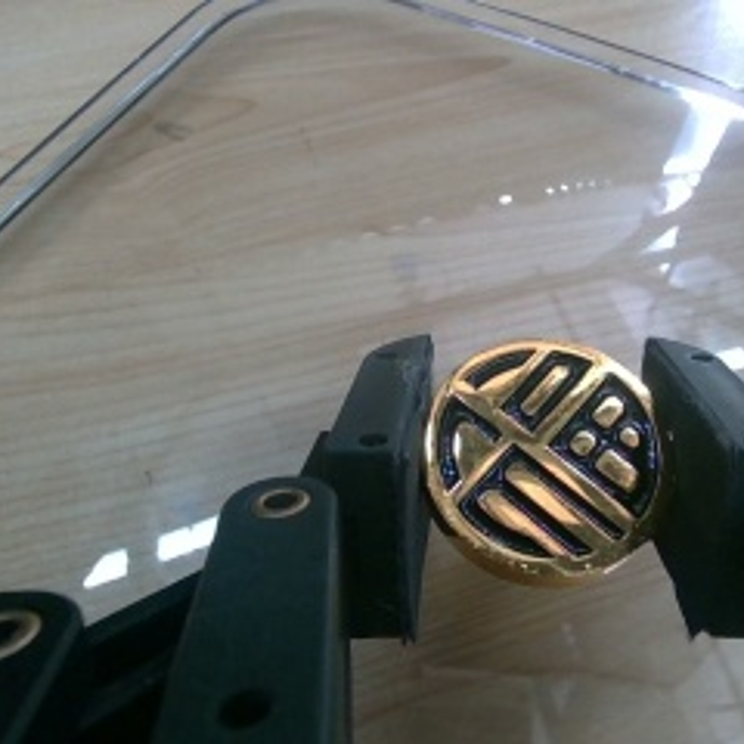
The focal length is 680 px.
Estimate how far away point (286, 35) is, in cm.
19.2
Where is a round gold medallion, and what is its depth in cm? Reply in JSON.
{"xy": [540, 435], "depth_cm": 9.1}
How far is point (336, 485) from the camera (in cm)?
7.5
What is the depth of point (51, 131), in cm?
16.6
